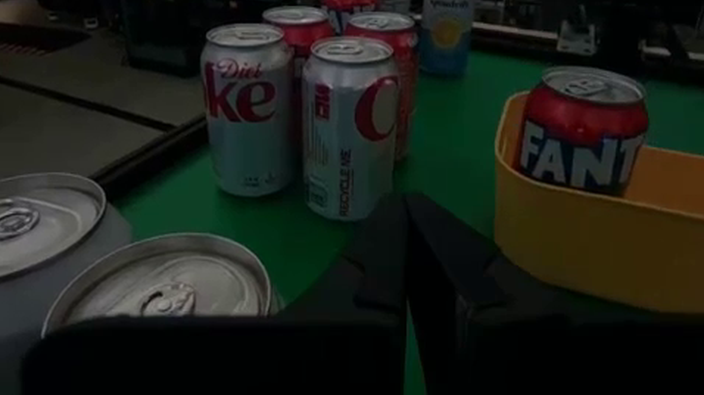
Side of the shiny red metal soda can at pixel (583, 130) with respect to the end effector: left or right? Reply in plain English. Should be right.
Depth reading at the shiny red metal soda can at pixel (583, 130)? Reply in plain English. Somewhere near 255 mm.
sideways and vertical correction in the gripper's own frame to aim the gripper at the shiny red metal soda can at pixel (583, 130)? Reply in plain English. Go 111 mm to the right and 29 mm down.
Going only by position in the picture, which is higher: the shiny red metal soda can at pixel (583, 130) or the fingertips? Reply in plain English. In the picture, the shiny red metal soda can at pixel (583, 130) appears higher than the fingertips.
